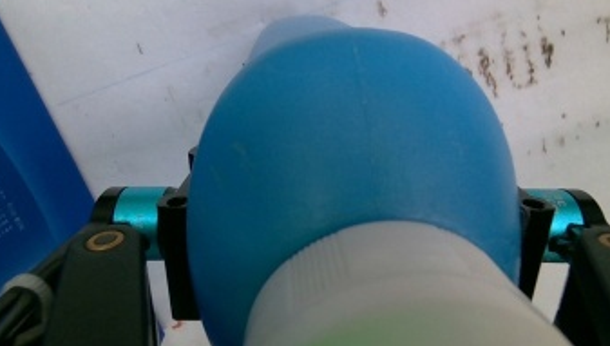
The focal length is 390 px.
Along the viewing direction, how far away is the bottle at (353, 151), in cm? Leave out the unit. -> 7.7
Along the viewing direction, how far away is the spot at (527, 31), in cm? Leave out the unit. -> 20.8
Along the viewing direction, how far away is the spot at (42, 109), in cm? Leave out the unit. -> 20.0
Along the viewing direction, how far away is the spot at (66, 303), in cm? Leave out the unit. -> 6.5
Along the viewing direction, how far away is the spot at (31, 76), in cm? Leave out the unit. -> 20.0
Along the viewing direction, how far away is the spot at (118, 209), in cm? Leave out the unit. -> 9.9
